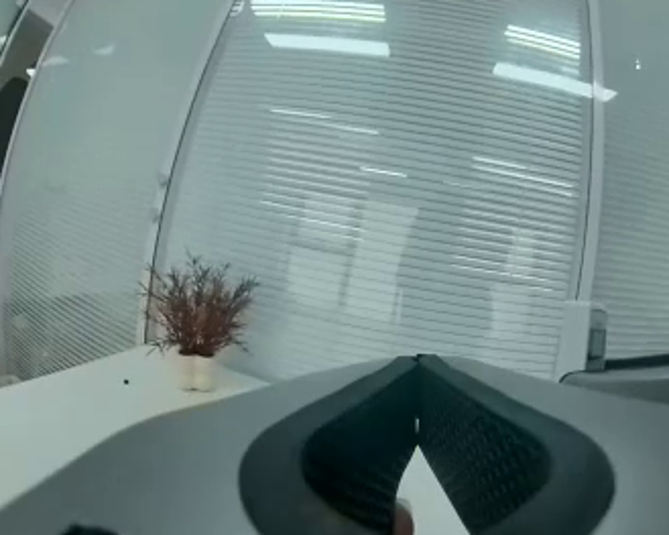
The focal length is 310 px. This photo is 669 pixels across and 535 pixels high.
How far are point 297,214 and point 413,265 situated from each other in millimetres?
297

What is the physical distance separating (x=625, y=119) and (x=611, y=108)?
51mm

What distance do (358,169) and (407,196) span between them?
0.13 metres

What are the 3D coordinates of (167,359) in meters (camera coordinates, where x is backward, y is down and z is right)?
(-0.652, 0.198, -0.353)

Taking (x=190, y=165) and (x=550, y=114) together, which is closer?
(x=550, y=114)

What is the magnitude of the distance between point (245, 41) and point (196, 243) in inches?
22.75

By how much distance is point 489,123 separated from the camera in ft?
1.99

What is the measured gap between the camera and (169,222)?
829 mm

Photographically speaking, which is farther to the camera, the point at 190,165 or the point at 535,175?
the point at 190,165

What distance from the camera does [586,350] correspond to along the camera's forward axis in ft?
0.44

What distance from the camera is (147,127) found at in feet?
2.73

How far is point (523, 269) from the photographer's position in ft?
2.03

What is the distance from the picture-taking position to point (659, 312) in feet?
1.70

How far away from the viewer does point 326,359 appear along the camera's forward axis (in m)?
0.74

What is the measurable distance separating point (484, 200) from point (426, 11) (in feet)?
1.82

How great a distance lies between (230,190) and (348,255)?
0.35m

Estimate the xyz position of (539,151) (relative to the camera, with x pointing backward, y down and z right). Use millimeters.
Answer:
(-581, -266, 482)

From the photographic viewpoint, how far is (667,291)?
50.6 centimetres

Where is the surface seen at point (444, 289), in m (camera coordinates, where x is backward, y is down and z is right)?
(-0.667, 0.056, 0.242)

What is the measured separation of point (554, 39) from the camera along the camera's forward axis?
20.99 inches
